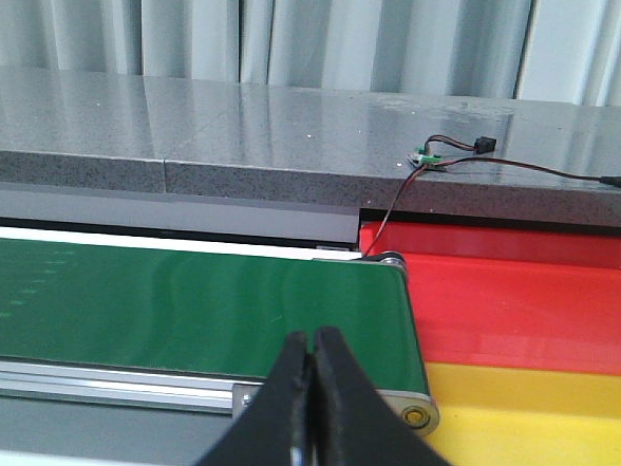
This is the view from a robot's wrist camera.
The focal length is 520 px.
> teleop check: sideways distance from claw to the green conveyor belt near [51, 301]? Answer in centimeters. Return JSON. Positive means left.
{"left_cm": 17.9}
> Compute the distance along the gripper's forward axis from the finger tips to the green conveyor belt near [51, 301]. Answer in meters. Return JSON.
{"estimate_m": 0.218}
